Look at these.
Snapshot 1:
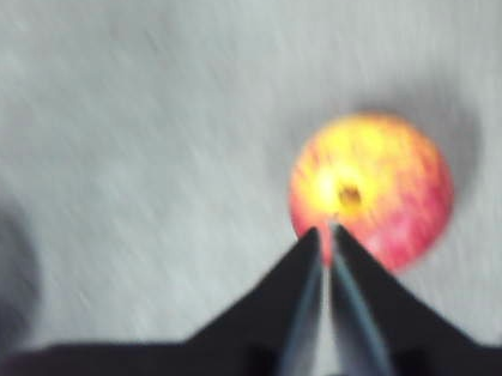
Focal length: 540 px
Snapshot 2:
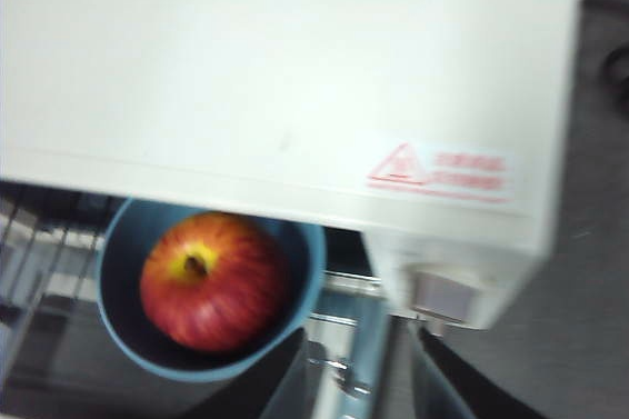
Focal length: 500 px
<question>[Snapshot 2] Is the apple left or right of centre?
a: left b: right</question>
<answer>a</answer>
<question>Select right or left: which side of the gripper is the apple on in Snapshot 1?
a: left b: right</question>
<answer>b</answer>
